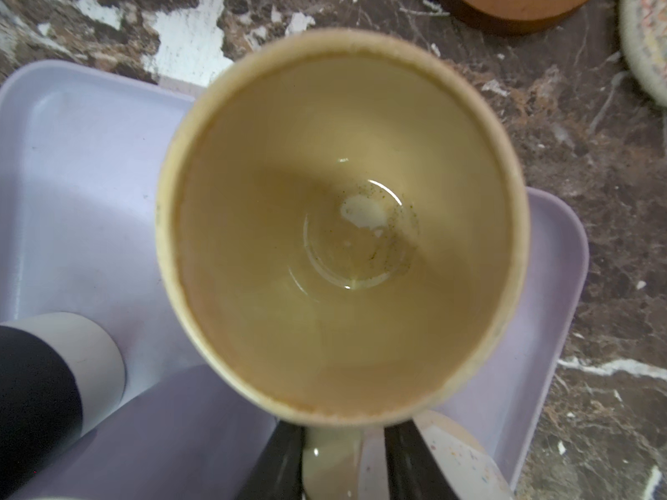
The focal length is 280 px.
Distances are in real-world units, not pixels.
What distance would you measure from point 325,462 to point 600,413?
7.33 inches

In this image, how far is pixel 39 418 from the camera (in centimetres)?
12.2

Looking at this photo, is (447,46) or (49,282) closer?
(447,46)

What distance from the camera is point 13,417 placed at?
11.4 centimetres

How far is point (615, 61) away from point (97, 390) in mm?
312

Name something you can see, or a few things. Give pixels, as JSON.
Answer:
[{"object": "pale yellow mug", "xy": [340, 225]}]

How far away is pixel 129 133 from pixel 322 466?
17.4cm

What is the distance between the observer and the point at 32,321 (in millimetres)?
153

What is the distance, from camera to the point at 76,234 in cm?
16.3

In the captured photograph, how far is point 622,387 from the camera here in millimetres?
158

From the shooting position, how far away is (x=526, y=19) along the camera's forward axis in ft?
0.427

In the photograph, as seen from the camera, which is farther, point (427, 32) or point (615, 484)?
point (615, 484)

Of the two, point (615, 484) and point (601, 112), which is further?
point (615, 484)

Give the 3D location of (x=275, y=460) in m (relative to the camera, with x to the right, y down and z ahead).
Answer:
(-0.013, 0.046, 0.066)

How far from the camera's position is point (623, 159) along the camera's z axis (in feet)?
0.475

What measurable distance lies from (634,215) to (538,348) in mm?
86

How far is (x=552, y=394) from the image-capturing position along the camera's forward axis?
16.1 centimetres

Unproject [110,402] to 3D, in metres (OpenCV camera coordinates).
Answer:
(-0.120, 0.077, 0.157)
